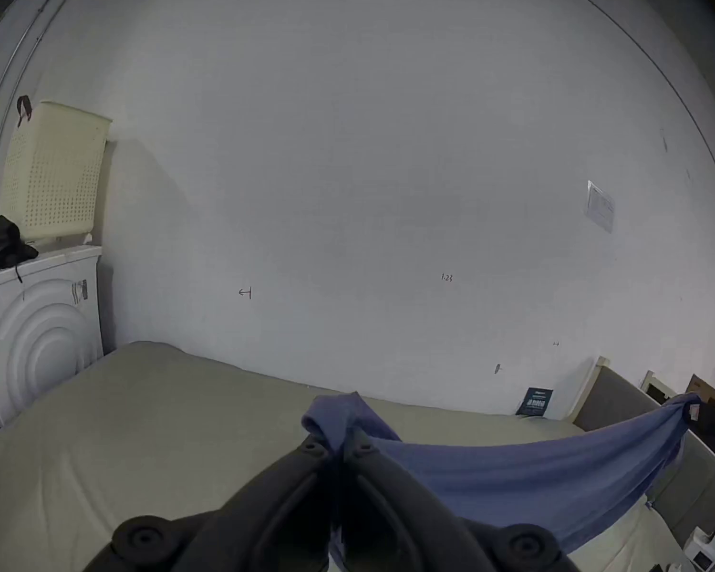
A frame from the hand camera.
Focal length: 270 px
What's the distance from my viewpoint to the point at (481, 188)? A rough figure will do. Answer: About 83 centimeters from the camera.
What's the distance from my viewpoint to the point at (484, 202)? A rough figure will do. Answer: About 84 centimeters from the camera.
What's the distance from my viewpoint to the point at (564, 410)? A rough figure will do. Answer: About 102 centimeters from the camera.
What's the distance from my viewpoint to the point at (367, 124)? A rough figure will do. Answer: About 78 centimeters from the camera.
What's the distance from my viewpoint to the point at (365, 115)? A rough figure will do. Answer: About 77 centimeters from the camera.
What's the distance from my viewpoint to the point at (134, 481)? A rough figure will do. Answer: About 30 centimeters from the camera.
